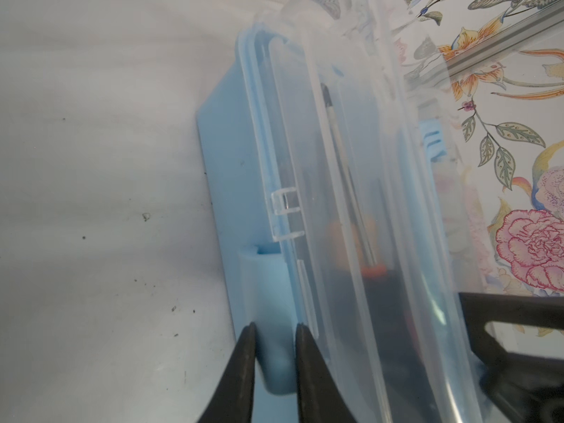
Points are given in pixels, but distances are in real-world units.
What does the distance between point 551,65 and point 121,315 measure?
2.624 feet

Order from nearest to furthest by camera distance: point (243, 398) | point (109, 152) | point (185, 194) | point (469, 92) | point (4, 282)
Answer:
point (243, 398)
point (4, 282)
point (109, 152)
point (185, 194)
point (469, 92)

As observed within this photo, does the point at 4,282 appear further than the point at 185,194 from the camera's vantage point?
No

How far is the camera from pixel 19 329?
9.6 centimetres

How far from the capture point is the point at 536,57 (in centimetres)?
50.0

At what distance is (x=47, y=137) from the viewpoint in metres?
0.109

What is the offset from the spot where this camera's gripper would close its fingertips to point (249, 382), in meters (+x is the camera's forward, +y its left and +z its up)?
(-0.027, 0.006, 0.003)

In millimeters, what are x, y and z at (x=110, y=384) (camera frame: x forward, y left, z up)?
(114, 83, -78)

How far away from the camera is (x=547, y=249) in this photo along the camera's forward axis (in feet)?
1.647

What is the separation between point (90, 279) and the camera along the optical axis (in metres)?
0.113

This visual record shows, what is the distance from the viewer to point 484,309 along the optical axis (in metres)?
0.103

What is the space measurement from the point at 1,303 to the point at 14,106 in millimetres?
80

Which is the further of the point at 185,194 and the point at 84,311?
the point at 185,194

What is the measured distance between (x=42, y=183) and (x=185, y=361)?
113 mm

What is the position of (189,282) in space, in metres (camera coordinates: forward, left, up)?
(0.146, 0.058, -0.040)

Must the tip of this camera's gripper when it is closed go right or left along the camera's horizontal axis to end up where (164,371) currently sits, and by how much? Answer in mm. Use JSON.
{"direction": "left", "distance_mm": 62}

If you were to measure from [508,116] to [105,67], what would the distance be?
0.738 m

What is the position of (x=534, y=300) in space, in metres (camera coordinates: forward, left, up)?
(0.100, -0.103, -0.034)

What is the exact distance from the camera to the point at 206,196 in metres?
0.162

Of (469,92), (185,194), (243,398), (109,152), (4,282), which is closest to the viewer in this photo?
(243,398)

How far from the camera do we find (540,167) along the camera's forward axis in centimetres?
50.5

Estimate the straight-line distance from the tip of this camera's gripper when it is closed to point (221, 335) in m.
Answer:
0.076

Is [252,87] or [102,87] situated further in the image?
[102,87]

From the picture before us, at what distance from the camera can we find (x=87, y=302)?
0.366 ft

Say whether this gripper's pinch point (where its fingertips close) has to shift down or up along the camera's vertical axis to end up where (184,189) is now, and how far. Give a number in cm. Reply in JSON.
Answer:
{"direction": "up", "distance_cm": 6.2}

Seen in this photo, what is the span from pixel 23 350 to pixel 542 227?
767 mm

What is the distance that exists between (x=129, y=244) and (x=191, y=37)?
0.479 feet
